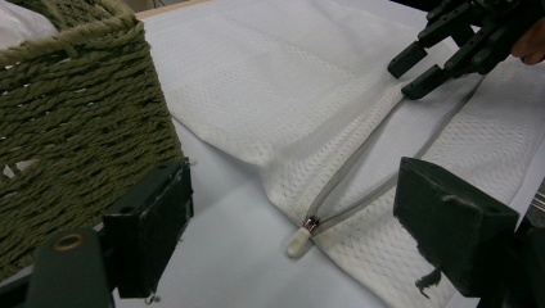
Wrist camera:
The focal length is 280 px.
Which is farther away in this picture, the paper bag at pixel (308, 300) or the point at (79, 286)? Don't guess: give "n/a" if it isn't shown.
n/a
depth of the grey zipper at pixel (359, 159)
Give it in m. Digits only. Don't guess: give "n/a" if it isn't shown.
0.240
